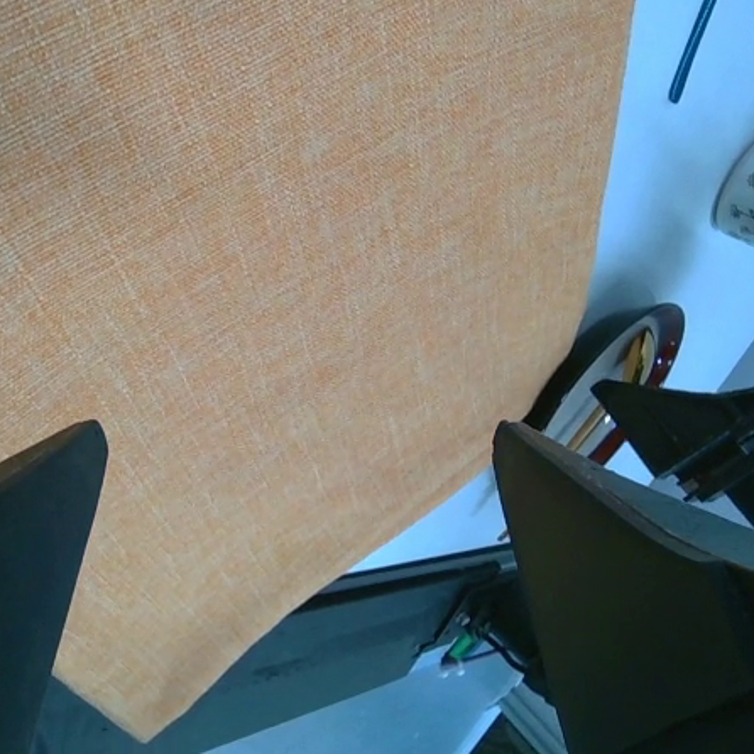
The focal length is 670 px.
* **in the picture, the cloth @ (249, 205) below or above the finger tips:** above
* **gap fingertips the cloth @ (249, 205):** 12.3 cm
